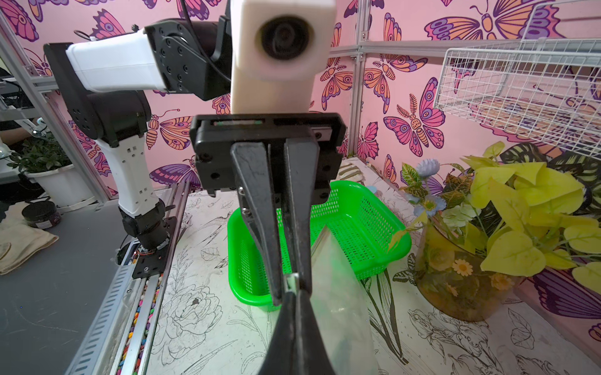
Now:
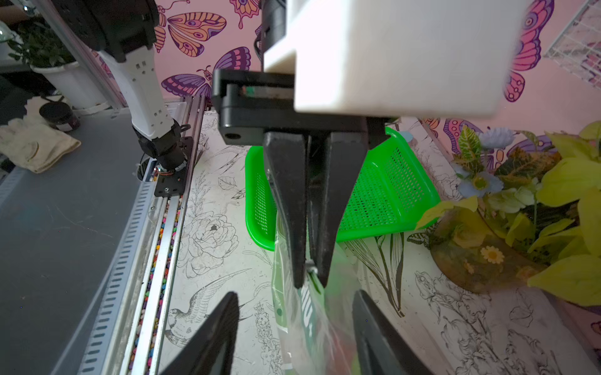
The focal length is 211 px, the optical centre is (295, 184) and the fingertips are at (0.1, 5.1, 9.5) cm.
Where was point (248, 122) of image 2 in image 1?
[217, 139]
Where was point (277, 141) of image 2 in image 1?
[241, 147]
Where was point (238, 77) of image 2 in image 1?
[211, 117]
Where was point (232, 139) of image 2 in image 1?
[205, 162]
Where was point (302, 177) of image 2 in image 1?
[267, 178]
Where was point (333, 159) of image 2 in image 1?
[290, 157]
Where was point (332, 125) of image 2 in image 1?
[286, 134]
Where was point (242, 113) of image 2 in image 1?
[212, 134]
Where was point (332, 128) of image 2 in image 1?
[286, 136]
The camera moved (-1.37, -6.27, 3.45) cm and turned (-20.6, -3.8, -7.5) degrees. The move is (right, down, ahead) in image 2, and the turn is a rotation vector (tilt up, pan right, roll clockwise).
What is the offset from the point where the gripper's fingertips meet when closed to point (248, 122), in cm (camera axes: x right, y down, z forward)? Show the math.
In image 1: (217, 139)
Lens distortion: small
Without the rotation = (217, 139) rotated by (20.6, 3.8, 7.5) degrees = (234, 40)
Parallax in y = 40 - 122 = -82 px
Pixels from centre = 40 - 184 = -144 px
Depth = (focal length * move down - pixels from centre * move ahead) / parallax = (211 * (-6.27) - (-144) * 3.45) / (-82) = (-1322.97 - (-496.8)) / (-82) = -826.17 / (-82) = 10.1 cm
Right of the camera: about -2.2 cm
Down from the camera: about -2.7 cm
From the fingertips = (right, down, depth) - fingertips = (-2.2, -2.7, 10.1) - (0.1, 5.1, 9.5) = (-2.3, -7.8, 0.6) cm
Between the fingers? no
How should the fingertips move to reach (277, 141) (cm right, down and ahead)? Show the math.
In image 1: (241, 147)
Lens distortion: small
Without the rotation = (241, 147) rotated by (20.6, 3.8, 7.5) degrees = (260, 54)
Parallax in y = 54 - 141 = -87 px
Pixels from centre = 54 - 184 = -130 px
Depth = (focal length * move down - pixels from centre * move ahead) / parallax = (211 * (-6.27) - (-130) * 3.45) / (-87) = (-1322.97 - (-448.5)) / (-87) = -874.47 / (-87) = 10.1 cm
Right of the camera = (x - centre x) * depth / focal length = (277 - 295) * 10.1 / 211 = -0.9 cm
Down from the camera = (y - centre y) * depth / focal length = (141 - 184) * 10.1 / 211 = -2.1 cm
From the fingertips = (right, down, depth) - fingertips = (-0.9, -2.1, 10.1) - (0.1, 5.1, 9.5) = (-1.0, -7.2, 0.6) cm
Between the fingers? no
